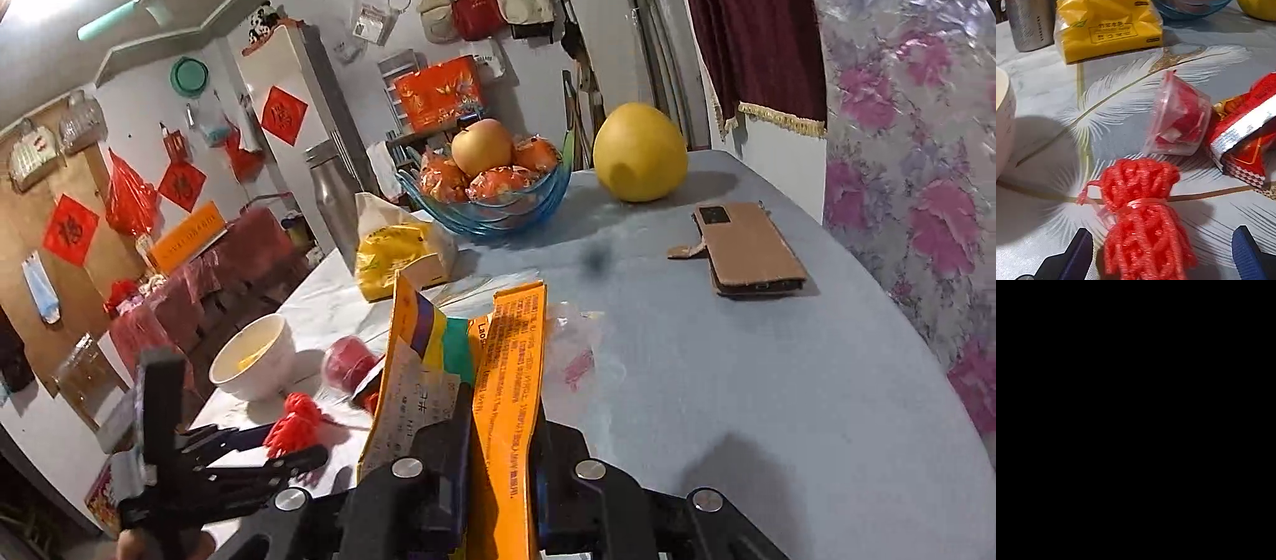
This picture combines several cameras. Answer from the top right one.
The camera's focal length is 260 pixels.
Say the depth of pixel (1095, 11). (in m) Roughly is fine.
about 0.27 m
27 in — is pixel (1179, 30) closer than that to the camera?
yep
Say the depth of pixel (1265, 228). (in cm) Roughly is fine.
about 13 cm
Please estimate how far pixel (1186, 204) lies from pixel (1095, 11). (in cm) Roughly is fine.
about 24 cm
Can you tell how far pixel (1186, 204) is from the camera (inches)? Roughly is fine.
about 6 in
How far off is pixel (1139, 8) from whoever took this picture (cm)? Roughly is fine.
about 28 cm
